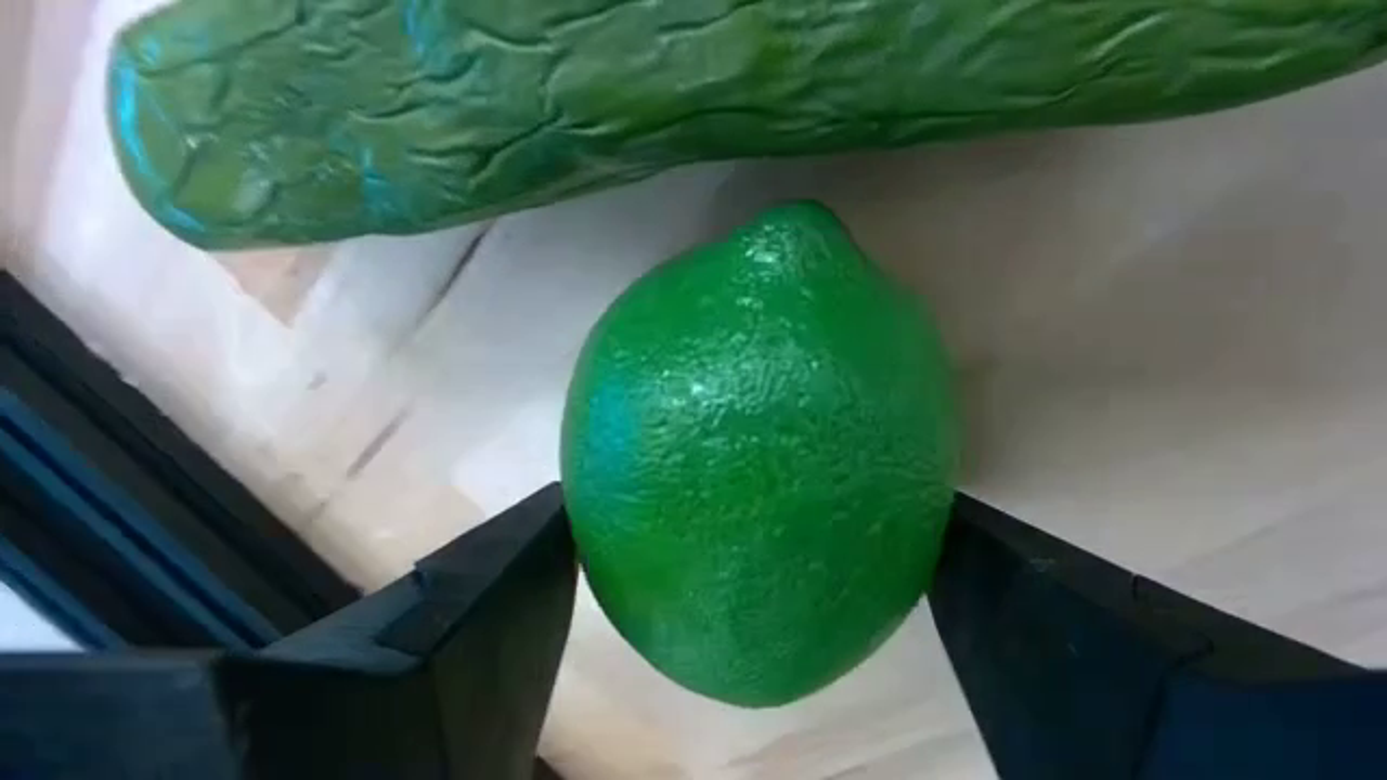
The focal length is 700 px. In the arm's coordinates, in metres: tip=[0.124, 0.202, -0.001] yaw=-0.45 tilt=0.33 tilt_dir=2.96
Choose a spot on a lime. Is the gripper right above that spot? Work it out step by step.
Lime: pixel (757, 443)
Where the gripper would land: (763, 518)
Offset right in the image ≈ 0.004 m
Offset up in the image ≈ 0.026 m
Image right, in the arm's axes = (cos(yaw), sin(yaw)) = (cos(-0.45), sin(-0.45)) = (0.900, -0.435)
Image up, in the arm's axes = (-sin(yaw), cos(yaw)) = (0.435, 0.900)
Move = offset right × image right + offset up × image up = 0.004 × (0.900, -0.435) + 0.026 × (0.435, 0.900) = (0.015, 0.022) m
New position = tip + move = (0.124, 0.202) + (0.015, 0.022) = (0.139, 0.224) m
Length of the move = √(0.015² + 0.022²) = 0.027 m
Lined up (within 0.02 m)? 0.027 ≥ 0.02, so no
